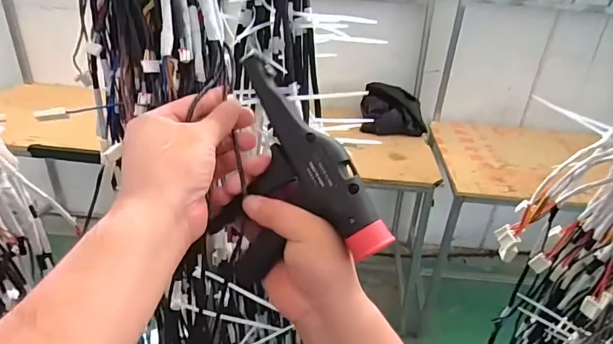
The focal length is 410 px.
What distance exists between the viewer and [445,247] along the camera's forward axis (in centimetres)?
136.2

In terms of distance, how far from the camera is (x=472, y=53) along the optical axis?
1.869 meters

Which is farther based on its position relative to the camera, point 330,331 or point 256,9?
point 256,9

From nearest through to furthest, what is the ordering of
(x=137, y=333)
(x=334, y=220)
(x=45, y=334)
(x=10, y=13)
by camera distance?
(x=45, y=334) → (x=137, y=333) → (x=334, y=220) → (x=10, y=13)

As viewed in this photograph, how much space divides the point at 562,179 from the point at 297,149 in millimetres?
426

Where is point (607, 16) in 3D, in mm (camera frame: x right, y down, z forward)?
(1043, -540, 1404)

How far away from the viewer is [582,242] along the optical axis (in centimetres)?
57.1

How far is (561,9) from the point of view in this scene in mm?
1463

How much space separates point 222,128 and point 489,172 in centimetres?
121.5

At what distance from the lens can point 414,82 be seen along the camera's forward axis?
1.670 m

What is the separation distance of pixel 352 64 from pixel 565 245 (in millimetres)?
1294

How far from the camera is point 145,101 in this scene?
377 millimetres

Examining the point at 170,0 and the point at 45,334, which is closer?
the point at 45,334

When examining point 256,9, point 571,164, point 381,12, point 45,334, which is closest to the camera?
point 45,334

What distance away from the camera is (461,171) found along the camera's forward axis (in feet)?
4.421

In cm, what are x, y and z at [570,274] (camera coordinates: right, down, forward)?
(39.1, 15.2, 59.2)

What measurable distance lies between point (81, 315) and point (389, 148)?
4.323 ft

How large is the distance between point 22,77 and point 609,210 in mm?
2127

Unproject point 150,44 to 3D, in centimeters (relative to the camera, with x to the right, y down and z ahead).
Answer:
(-13.9, -11.3, 37.7)

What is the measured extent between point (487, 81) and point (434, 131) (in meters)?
0.427

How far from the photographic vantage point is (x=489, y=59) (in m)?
1.785

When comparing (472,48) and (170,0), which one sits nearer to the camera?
(170,0)

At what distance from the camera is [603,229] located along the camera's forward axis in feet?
1.797
